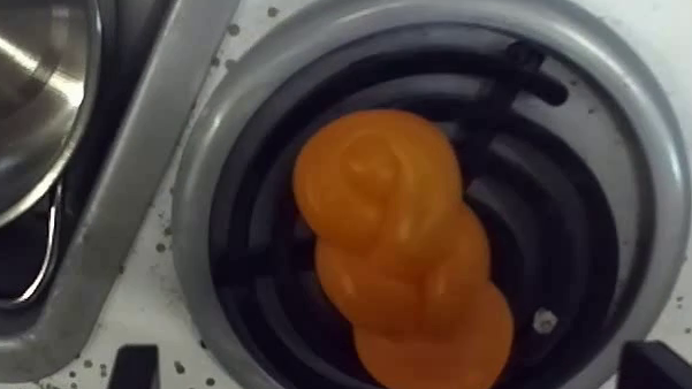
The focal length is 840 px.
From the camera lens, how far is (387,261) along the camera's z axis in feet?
0.65

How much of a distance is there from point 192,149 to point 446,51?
6.8 centimetres

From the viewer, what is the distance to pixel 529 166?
221 millimetres

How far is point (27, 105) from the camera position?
227 millimetres

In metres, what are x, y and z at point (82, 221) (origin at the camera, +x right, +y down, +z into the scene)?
(-0.074, 0.007, 0.232)

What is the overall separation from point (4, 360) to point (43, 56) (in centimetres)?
9.1

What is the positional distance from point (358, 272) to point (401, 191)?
0.02m

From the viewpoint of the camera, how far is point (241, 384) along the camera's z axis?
0.804 feet

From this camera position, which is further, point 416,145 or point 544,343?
point 544,343

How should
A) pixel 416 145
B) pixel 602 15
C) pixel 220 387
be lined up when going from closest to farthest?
1. pixel 416 145
2. pixel 602 15
3. pixel 220 387

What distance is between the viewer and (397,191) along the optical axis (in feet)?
0.64

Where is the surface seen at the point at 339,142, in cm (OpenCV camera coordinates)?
(-0.2, -1.2, 19.9)

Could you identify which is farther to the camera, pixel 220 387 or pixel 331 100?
pixel 220 387

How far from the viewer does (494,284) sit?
226mm

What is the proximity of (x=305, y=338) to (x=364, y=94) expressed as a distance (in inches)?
2.64

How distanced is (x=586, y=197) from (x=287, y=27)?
86 millimetres

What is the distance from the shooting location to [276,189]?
220 millimetres

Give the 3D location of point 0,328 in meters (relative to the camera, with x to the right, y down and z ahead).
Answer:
(-0.103, 0.040, 0.241)

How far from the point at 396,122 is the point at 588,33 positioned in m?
0.05

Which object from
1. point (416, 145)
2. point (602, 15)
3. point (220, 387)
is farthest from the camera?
point (220, 387)

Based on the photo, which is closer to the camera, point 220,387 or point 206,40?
point 206,40

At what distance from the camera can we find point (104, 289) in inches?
9.41

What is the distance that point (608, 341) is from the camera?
9.21 inches
